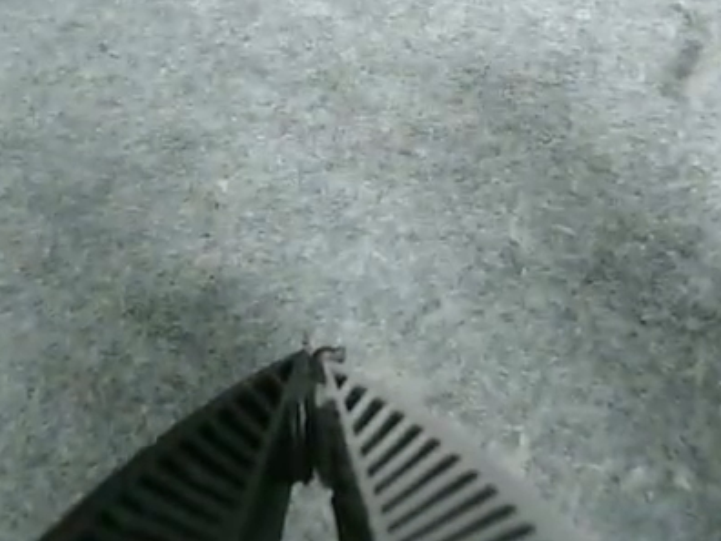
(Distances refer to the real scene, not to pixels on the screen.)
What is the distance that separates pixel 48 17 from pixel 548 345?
20.5 centimetres

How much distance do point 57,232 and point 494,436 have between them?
135 millimetres

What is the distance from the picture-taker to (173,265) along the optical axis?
0.754ft

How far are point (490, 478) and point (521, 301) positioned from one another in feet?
0.416

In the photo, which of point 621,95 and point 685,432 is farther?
point 621,95

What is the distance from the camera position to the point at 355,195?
0.794 feet

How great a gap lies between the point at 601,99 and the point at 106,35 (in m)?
0.168

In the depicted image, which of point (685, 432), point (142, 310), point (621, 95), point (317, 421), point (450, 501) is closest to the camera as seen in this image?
point (450, 501)

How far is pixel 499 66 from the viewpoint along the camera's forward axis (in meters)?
0.269

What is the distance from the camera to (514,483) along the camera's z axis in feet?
0.319

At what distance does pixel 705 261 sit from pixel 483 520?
0.160 metres

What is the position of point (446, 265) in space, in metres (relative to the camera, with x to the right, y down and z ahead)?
(0.024, -0.002, 0.228)

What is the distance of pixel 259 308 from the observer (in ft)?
0.728

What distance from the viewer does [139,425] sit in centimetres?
20.5

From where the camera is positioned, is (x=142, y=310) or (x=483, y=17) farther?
(x=483, y=17)

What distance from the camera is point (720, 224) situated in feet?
0.767

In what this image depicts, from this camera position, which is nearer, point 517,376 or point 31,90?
point 517,376

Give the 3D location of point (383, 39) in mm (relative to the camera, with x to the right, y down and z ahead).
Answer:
(8, -79, 277)

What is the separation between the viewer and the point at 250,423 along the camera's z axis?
0.369ft

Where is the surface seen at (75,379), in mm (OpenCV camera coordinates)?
(-73, 28, 212)

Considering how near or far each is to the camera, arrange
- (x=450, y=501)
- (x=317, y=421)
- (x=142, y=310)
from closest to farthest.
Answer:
(x=450, y=501) < (x=317, y=421) < (x=142, y=310)

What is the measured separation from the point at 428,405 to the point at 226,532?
119 millimetres

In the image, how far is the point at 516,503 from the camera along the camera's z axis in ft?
0.308
